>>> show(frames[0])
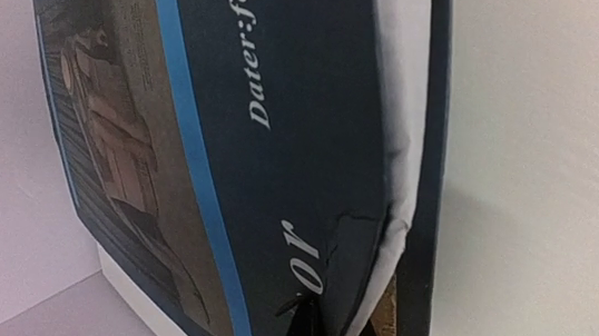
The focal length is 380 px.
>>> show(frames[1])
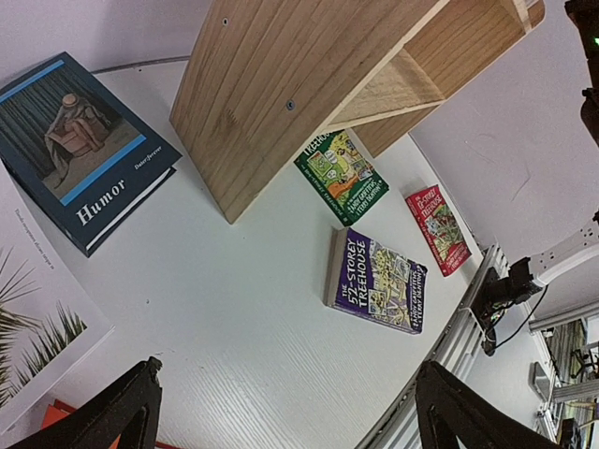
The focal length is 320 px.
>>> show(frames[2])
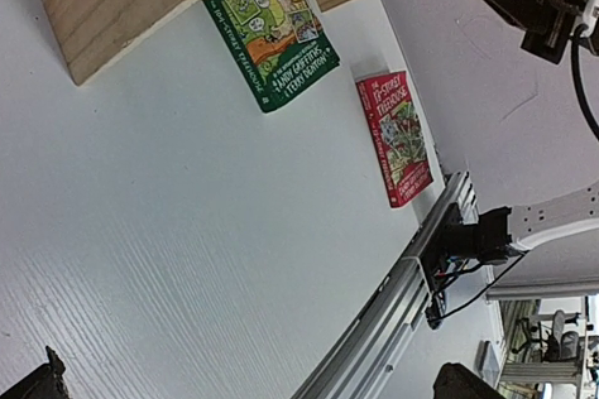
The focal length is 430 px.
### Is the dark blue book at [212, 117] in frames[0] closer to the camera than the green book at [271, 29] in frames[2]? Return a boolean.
true

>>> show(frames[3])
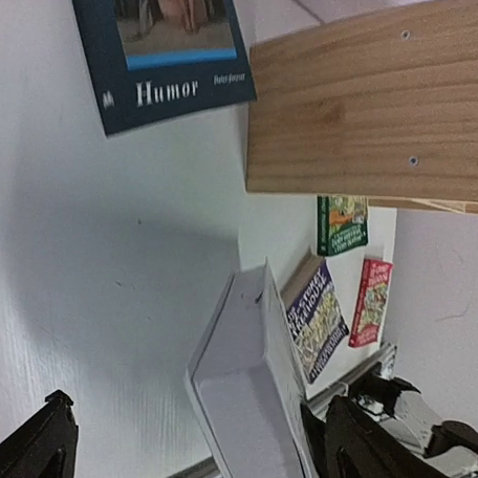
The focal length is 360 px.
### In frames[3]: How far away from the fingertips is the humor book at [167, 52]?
302 millimeters

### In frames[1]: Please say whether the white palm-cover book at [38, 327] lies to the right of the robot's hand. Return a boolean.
false

